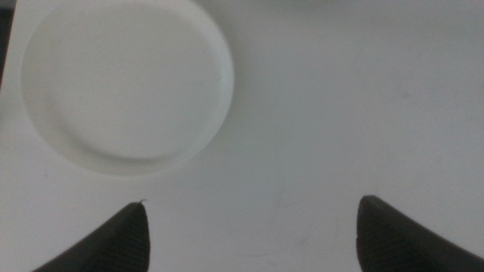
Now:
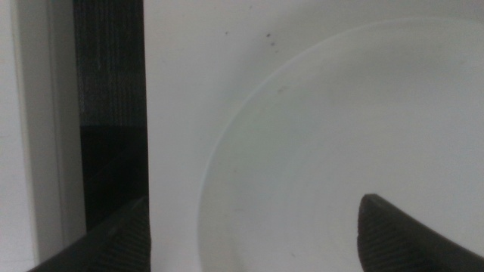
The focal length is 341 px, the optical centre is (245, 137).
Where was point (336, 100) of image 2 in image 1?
[114, 22]
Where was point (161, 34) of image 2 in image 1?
out of view
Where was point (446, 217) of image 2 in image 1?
[170, 85]
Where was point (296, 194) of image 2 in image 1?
[91, 68]
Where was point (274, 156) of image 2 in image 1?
[80, 47]
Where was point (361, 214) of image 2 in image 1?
on the gripper
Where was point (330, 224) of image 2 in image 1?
[108, 85]
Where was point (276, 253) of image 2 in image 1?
[76, 101]
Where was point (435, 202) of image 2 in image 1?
[164, 76]
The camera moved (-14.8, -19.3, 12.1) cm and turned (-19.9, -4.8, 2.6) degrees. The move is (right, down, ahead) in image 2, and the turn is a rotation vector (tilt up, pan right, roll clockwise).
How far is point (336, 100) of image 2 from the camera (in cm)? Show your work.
Match in image 1: (114, 22)
Lens distortion: small
With the camera's turn undone = (114, 22) rotated by (19.9, 4.8, -2.6) degrees = (115, -120)
Disparity in x = 115 - 336 = -221 px
Pixels from centre = 115 - 245 = -130 px
Depth = (focal length * move right - pixels from centre * move ahead) / disparity = (341 * (-14.8) - (-130) * 12.1) / (-221) = (-5046.8 - (-1573)) / (-221) = -3473.8 / (-221) = 15.7 cm
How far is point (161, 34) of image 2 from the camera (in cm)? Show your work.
Match in image 1: out of view, so can't triangulate
Depth by eye ~ 15.4 cm
